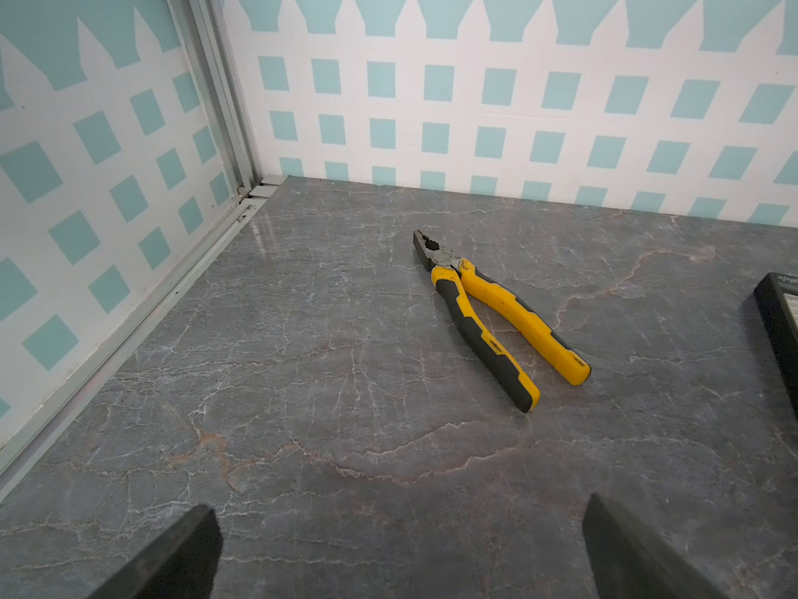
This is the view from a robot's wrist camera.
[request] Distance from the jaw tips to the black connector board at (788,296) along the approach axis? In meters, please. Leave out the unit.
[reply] 0.181
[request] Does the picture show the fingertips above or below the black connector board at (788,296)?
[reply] below
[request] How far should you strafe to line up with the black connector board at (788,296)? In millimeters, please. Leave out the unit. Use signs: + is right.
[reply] 281
